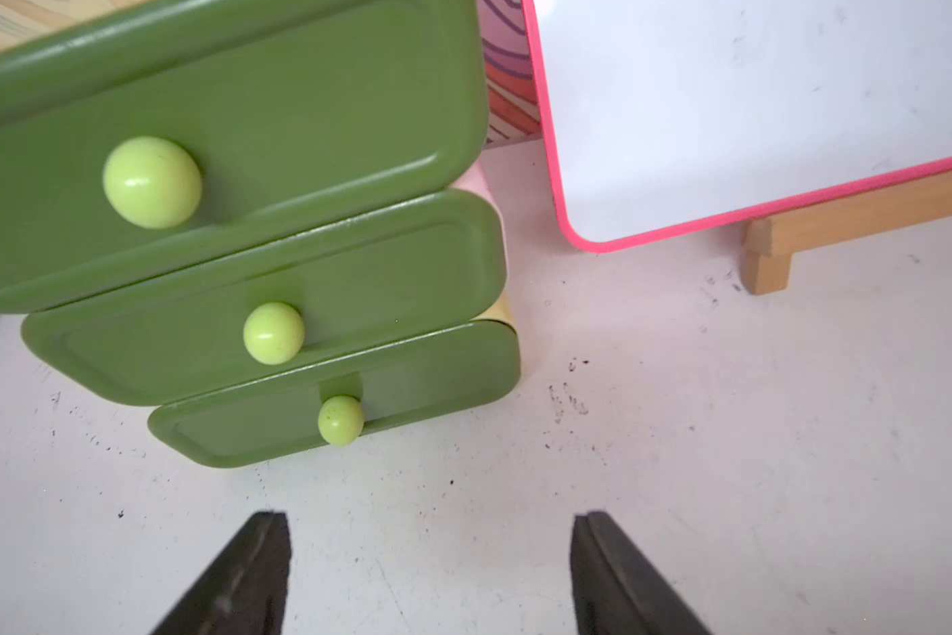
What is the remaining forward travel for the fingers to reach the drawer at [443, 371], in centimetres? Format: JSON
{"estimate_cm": 13.4}

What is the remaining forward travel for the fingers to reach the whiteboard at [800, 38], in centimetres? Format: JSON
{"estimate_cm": 18.9}

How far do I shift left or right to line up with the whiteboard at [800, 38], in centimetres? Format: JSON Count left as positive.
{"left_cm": -17.7}

